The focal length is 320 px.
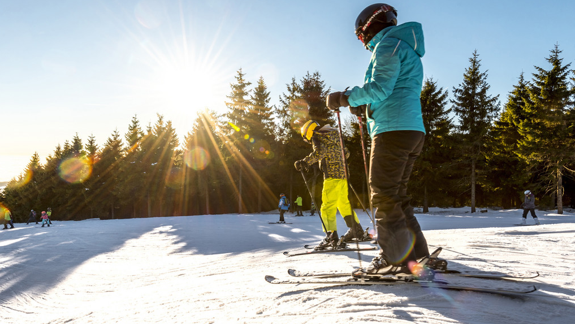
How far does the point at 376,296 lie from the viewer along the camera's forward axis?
83.2 inches

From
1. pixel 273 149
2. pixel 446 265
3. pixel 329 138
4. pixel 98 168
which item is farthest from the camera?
pixel 98 168

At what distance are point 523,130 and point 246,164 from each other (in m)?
20.8

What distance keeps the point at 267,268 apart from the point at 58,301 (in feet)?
8.68

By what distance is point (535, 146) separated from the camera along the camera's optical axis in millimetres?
20224

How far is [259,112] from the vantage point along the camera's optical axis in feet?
98.4

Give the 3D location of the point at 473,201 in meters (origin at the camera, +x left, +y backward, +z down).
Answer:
(-12.98, -22.85, 2.76)

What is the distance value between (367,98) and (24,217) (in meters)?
49.8

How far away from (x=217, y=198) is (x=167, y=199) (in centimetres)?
594

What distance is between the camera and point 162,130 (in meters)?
37.7

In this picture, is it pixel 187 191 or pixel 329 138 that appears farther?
pixel 187 191

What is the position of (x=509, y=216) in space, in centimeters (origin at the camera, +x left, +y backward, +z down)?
(-1217, -1801, 300)

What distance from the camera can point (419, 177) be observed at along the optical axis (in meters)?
26.4

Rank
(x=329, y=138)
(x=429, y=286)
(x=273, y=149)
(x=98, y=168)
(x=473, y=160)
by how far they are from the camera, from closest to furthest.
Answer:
(x=429, y=286), (x=329, y=138), (x=473, y=160), (x=273, y=149), (x=98, y=168)

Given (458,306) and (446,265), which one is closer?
(458,306)

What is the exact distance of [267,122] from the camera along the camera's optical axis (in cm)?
3010

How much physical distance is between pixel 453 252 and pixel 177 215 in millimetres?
36173

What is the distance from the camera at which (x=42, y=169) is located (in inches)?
1551

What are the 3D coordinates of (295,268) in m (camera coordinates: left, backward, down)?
(-0.08, -3.54, 1.17)

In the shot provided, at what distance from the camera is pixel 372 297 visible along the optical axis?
210 centimetres

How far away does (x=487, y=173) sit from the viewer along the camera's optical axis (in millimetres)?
24905

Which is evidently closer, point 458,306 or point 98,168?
point 458,306

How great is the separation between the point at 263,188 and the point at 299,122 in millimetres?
25550
